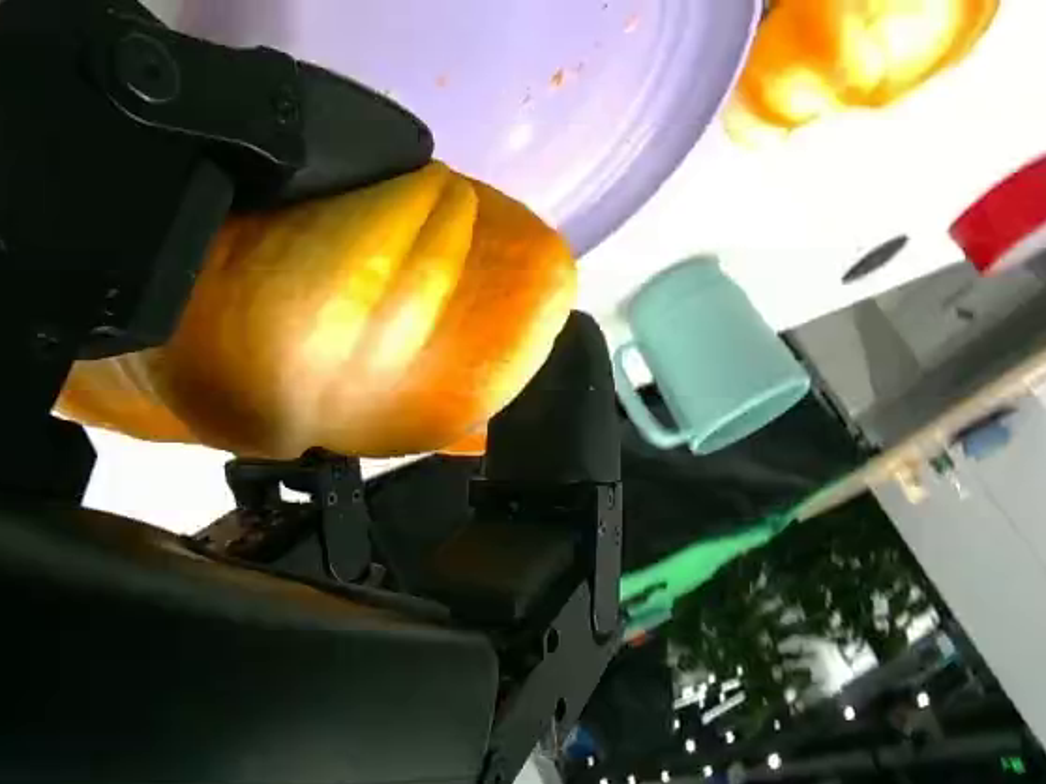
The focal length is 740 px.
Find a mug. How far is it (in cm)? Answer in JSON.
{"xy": [707, 368], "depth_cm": 40.2}
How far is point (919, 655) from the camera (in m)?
4.445
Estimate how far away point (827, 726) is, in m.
4.580
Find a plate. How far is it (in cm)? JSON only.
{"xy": [529, 94], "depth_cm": 24.3}
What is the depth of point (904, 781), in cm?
440.5
